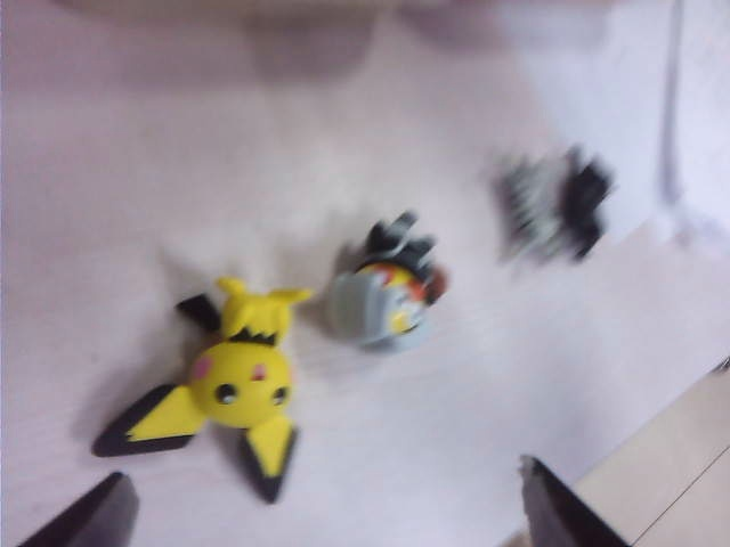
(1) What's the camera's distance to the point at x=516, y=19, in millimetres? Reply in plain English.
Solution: The estimated depth of the point at x=516, y=19 from the camera is 300 mm.
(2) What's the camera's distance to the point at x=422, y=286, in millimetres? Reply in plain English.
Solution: The estimated depth of the point at x=422, y=286 from the camera is 205 mm.
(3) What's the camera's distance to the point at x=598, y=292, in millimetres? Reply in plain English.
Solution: The estimated depth of the point at x=598, y=292 from the camera is 296 mm.
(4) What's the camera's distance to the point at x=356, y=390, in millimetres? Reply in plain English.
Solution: The estimated depth of the point at x=356, y=390 from the camera is 211 mm.
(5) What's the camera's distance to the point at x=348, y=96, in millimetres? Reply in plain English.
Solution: The estimated depth of the point at x=348, y=96 from the camera is 234 mm.
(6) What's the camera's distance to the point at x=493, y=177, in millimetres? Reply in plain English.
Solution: The estimated depth of the point at x=493, y=177 from the camera is 270 mm.
